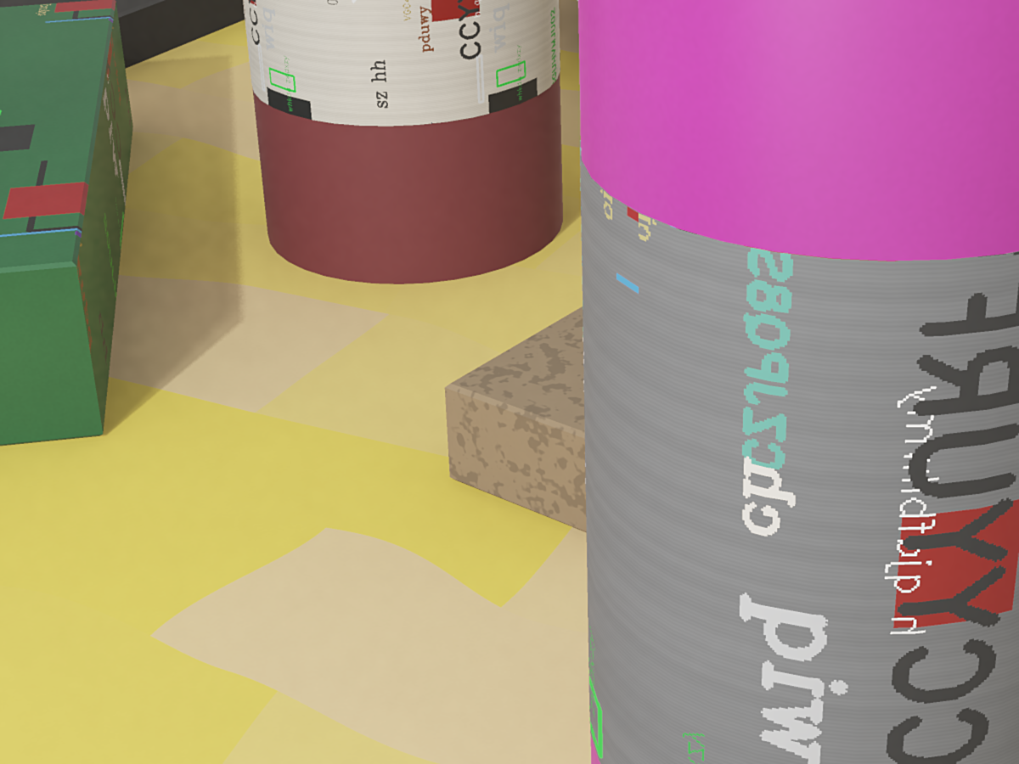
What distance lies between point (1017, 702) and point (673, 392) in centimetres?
5.1

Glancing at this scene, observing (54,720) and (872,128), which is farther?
(54,720)

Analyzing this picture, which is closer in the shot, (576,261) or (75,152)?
(75,152)

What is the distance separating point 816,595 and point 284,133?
0.908 ft

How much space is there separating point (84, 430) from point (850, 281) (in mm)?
241

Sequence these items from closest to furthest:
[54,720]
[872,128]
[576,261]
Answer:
[872,128] → [54,720] → [576,261]

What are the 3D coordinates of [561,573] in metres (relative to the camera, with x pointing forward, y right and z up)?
(0.328, 0.009, -0.034)

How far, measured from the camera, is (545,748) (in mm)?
286

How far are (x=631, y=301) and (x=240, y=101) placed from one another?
0.398 metres

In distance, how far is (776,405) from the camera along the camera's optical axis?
0.576 feet

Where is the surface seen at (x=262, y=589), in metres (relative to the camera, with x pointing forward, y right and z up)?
(0.327, -0.044, -0.037)

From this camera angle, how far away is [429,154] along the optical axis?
425 mm

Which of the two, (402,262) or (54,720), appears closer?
(54,720)

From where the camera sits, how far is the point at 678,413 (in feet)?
0.600

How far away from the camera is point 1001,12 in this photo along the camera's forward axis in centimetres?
15.5

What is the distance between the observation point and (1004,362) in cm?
17.2

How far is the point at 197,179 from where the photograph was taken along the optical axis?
50.5 centimetres

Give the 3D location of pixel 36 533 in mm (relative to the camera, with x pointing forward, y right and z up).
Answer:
(346, -89, -29)

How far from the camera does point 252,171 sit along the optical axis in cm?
50.9

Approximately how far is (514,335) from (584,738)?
14.3cm

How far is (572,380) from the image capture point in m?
0.347

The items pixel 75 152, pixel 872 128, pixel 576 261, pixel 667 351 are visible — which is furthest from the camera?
pixel 576 261
